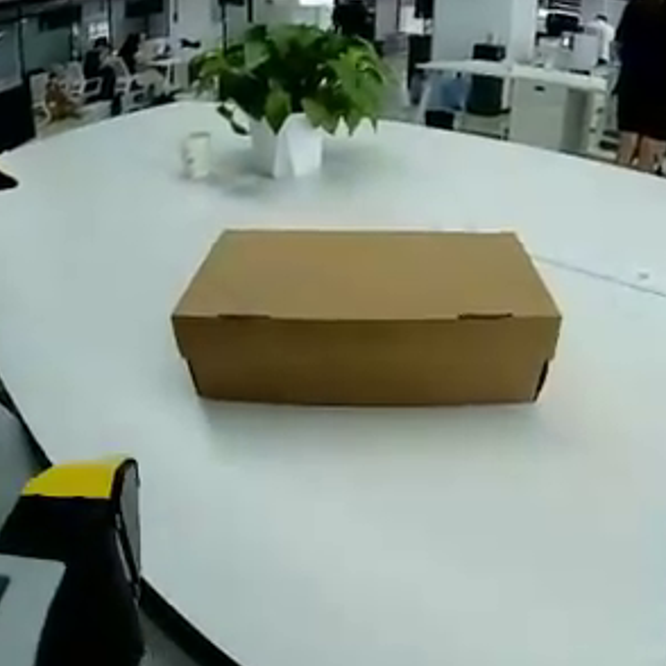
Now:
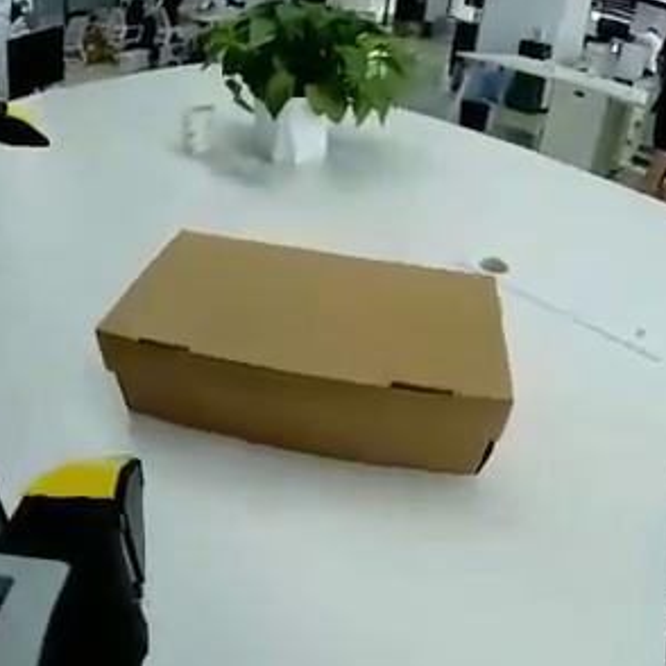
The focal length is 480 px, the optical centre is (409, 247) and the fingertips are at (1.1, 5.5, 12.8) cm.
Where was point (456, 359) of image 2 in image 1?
[502, 291]
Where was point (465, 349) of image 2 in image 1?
[508, 284]
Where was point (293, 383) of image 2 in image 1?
[367, 335]
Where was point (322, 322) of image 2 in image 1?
[381, 281]
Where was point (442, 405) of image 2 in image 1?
[503, 331]
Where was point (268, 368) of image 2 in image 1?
[346, 320]
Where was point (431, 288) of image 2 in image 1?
[464, 245]
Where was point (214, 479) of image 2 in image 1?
[289, 444]
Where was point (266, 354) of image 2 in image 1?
[340, 311]
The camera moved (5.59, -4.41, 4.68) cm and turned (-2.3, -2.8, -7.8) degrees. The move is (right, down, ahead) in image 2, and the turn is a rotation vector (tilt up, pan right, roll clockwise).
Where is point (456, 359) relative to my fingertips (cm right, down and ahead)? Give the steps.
In image 1: (502, 291)
Lens distortion: small
With the camera's turn undone = (502, 291) rotated by (2.3, 2.8, 7.8) degrees = (521, 286)
Disparity in y = 286 - 359 = -73 px
Pixels from centre = 286 - 247 = 39 px
Depth = (focal length × move down - pixels from centre × move ahead) / disparity = (480 × (-4.41) - 39 × 4.68) / (-73) = (-2116.8 - 182.52) / (-73) = -2299.32 / (-73) = 31.5 cm
Right of the camera ≈ 3.2 cm
Down from the camera ≈ 7.5 cm
From the fingertips = (right, down, depth) - fingertips = (3.2, 7.5, 31.5) - (1.1, 5.5, 12.8) = (2.1, 2.0, 18.7) cm
Between the fingers? no
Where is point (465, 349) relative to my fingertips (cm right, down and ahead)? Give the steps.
In image 1: (508, 284)
Lens distortion: small
With the camera's turn undone = (508, 284) rotated by (2.3, 2.8, 7.8) degrees = (528, 280)
Disparity in y = 280 - 349 = -69 px
Pixels from centre = 280 - 247 = 33 px
Depth = (focal length × move down - pixels from centre × move ahead) / disparity = (480 × (-4.41) - 33 × 4.68) / (-69) = (-2116.8 - 154.44) / (-69) = -2271.24 / (-69) = 32.9 cm
Right of the camera ≈ 3.9 cm
Down from the camera ≈ 7.2 cm
From the fingertips = (right, down, depth) - fingertips = (3.9, 7.2, 32.9) - (1.1, 5.5, 12.8) = (2.8, 1.7, 20.1) cm
Between the fingers? no
